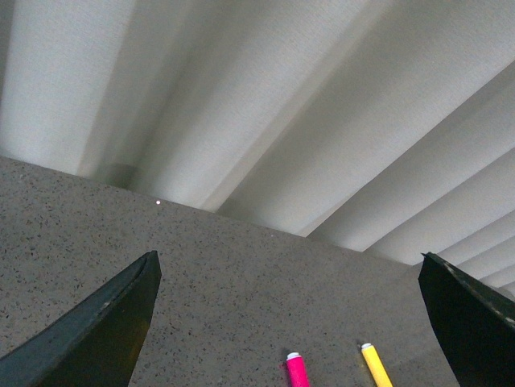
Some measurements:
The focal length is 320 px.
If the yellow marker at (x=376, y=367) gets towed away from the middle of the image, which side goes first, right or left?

right

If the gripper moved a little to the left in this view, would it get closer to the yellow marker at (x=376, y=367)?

no

